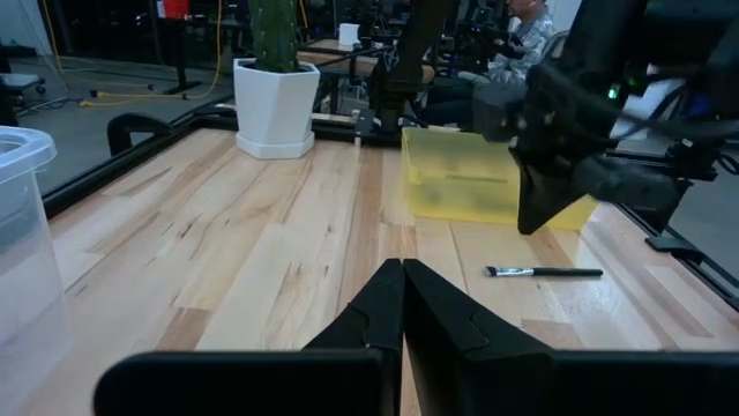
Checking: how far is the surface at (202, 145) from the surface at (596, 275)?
61.4 cm.

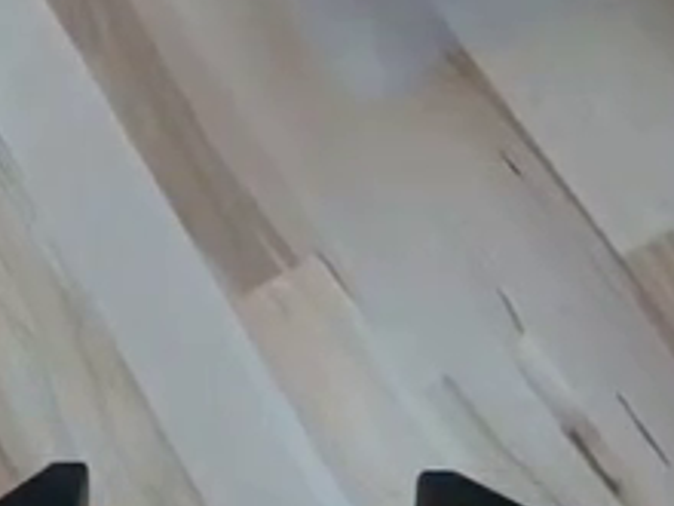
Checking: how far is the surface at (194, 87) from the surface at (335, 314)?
10.9 cm.

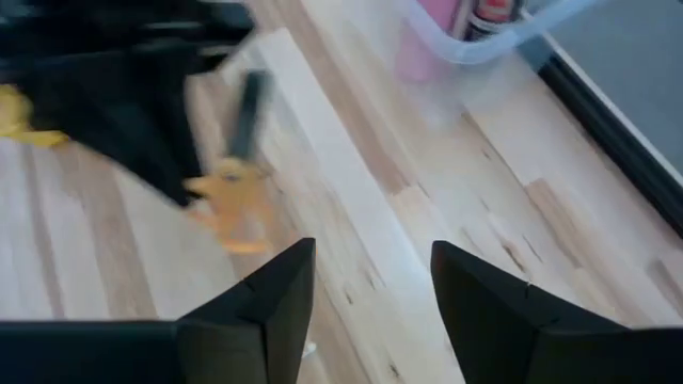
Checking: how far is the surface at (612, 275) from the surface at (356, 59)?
35.7 cm.

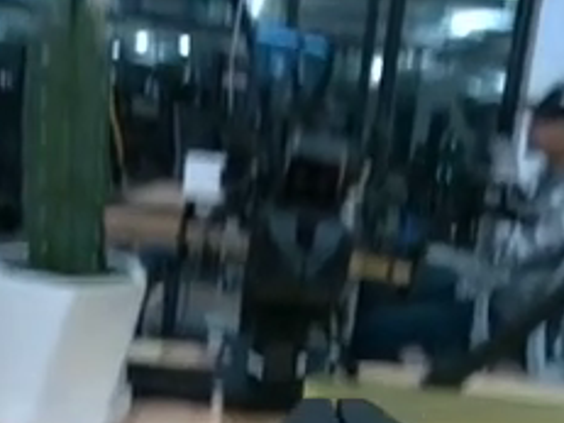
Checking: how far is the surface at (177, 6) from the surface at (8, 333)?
398.7 cm.

